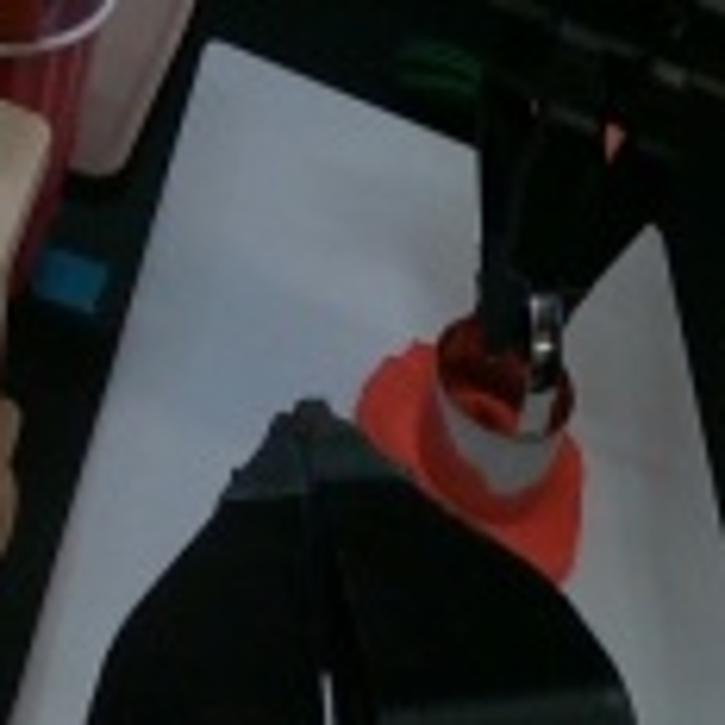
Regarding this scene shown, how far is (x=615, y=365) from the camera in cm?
47.2

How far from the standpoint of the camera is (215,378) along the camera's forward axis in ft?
1.264

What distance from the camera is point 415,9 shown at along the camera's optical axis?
1.911 feet

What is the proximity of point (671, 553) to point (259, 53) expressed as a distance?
0.273 meters

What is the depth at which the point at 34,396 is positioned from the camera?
354 mm

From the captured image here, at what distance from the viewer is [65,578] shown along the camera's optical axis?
12.55 inches

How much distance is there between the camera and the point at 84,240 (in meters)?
0.402

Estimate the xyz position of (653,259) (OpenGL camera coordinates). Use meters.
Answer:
(0.151, 0.041, -0.526)

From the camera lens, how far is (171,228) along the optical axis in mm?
420

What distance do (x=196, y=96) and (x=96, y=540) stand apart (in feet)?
0.660

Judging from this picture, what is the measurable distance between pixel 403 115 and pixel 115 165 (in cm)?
16.7

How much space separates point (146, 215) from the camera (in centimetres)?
42.2

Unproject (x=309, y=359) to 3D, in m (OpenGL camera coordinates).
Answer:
(-0.022, 0.001, -0.407)

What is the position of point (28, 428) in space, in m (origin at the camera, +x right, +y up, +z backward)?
(-0.120, -0.018, -0.345)

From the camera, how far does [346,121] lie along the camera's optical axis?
50.1 cm
